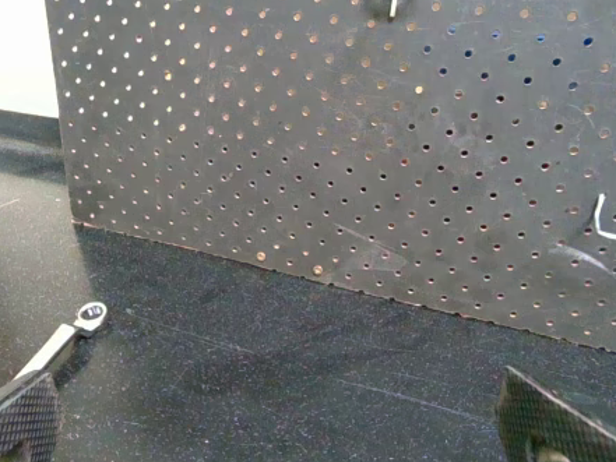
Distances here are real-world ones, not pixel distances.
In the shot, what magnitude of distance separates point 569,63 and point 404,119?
0.101 metres

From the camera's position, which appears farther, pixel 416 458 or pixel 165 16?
pixel 165 16

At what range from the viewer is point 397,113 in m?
0.324

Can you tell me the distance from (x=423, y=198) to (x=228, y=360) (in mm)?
184

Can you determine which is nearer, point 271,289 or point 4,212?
point 271,289

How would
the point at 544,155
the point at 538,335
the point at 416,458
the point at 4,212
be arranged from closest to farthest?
1. the point at 416,458
2. the point at 544,155
3. the point at 538,335
4. the point at 4,212

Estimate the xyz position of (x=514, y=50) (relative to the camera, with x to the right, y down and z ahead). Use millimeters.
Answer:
(128, -112, 292)

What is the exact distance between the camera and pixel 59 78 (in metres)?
0.382

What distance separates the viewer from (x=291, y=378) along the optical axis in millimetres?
301

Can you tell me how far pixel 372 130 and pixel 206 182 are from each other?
5.81 inches

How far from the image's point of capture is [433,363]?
1.073 feet

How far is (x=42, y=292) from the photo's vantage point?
1.142ft

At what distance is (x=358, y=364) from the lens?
318 millimetres

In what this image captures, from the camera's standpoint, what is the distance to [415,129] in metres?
0.325

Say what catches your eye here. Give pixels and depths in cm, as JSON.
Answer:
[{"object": "wrench", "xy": [70, 332], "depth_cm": 29.7}]

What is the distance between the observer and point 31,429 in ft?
0.281

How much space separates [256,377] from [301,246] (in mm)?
125

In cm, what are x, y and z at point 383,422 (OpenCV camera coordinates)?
(4.5, 11.6, 28.0)
